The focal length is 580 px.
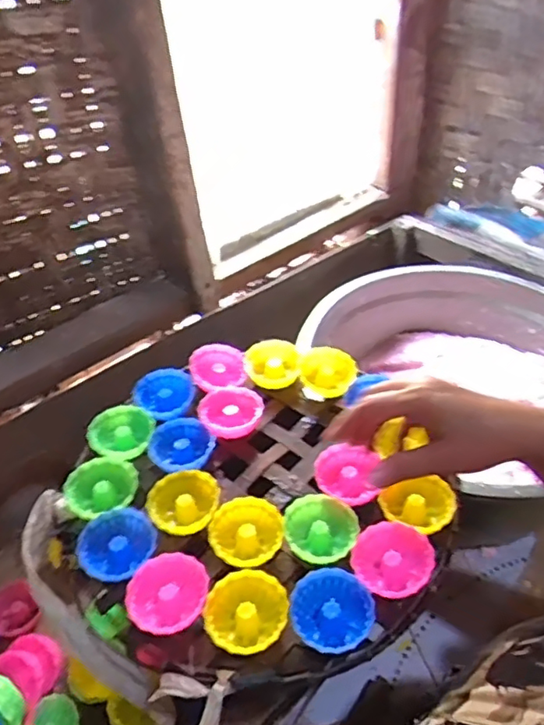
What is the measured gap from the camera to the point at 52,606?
48.0 centimetres

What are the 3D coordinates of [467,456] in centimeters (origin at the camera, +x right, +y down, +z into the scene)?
(13.3, 6.4, 39.4)

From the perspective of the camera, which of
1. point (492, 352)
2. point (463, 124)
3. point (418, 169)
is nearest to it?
point (492, 352)

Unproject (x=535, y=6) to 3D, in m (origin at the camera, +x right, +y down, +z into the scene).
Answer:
(0.348, -0.470, 0.766)

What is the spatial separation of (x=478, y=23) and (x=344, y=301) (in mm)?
441

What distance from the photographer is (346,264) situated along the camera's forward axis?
0.933 metres

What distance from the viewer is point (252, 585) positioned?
0.459 m

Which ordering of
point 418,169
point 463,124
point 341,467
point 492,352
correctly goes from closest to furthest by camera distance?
point 341,467 → point 492,352 → point 463,124 → point 418,169

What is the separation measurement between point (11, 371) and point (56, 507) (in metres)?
0.369

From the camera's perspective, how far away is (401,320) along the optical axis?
2.990ft

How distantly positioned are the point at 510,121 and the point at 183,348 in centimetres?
63.7

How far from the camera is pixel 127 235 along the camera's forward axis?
0.864 metres

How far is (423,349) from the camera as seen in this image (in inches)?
34.56

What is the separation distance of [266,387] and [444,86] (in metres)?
0.634

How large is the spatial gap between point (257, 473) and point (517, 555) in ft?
1.168

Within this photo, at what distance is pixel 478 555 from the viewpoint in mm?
704

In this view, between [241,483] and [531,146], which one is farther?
[531,146]

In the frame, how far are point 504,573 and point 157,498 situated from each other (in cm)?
43.0

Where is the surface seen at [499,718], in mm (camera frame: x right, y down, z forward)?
(124, 194, 315)

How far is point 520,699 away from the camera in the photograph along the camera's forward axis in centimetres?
31.4

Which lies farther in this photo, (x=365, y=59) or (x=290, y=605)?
(x=365, y=59)

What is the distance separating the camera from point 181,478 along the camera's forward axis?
532mm

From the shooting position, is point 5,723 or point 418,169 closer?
point 5,723
